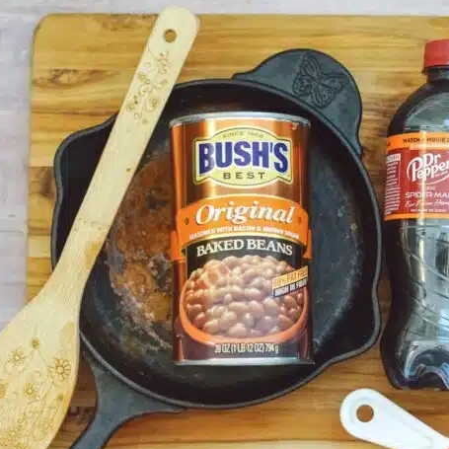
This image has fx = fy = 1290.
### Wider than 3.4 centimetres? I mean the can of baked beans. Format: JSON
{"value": true}

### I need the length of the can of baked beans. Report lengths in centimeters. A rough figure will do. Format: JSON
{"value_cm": 15}

